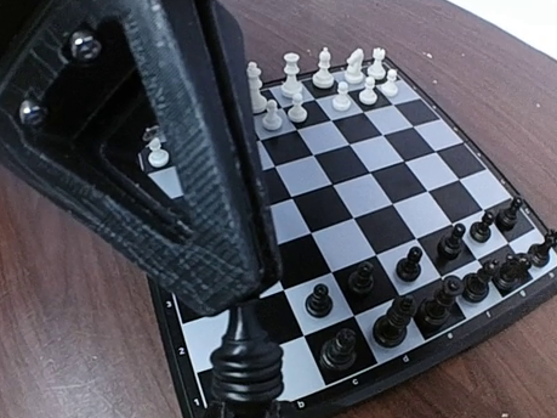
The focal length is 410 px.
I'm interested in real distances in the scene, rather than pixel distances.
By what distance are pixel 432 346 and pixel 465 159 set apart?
16.1 centimetres

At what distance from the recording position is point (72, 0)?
0.07 m

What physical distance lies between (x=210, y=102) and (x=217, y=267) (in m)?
0.03

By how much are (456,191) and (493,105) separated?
16.1cm

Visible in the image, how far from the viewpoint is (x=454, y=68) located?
42.1 centimetres

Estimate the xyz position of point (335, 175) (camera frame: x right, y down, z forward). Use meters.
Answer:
(0.042, -0.024, 0.299)

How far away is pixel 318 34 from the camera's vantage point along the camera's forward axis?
0.46 m

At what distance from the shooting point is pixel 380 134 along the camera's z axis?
32.6 cm

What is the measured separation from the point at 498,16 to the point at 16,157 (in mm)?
644

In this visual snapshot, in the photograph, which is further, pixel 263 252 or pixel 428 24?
pixel 428 24

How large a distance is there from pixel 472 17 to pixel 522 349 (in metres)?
0.48

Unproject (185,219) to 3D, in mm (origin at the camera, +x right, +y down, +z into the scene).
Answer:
(-22, 2, 94)

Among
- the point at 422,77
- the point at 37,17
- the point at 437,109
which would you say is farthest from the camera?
the point at 422,77

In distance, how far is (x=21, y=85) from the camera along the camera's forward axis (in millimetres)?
79

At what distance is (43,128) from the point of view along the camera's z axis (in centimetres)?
8.6

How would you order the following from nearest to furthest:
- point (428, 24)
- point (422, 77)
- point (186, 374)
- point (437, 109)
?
point (186, 374) → point (437, 109) → point (422, 77) → point (428, 24)

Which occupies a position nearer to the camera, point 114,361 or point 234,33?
point 234,33

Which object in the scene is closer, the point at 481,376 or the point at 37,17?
the point at 37,17

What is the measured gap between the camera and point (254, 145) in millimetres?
94

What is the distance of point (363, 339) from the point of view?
0.726 ft

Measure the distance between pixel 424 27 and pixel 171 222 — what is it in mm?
511

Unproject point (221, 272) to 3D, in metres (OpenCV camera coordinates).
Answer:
(-0.011, 0.012, 0.077)

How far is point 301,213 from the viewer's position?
10.93 inches
